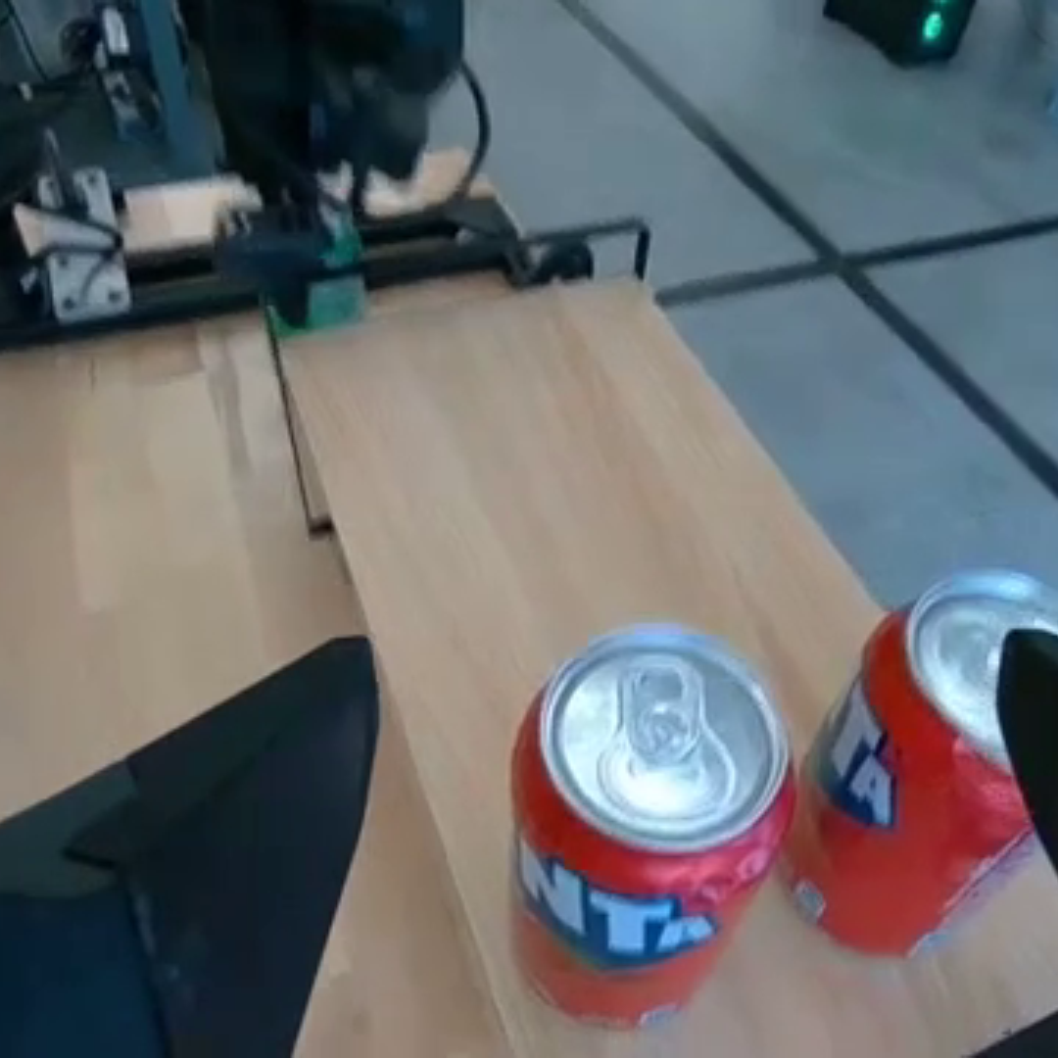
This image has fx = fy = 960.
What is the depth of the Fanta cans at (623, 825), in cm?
21.0
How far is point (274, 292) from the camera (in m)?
0.489
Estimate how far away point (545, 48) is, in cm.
289.7
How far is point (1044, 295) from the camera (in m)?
2.237
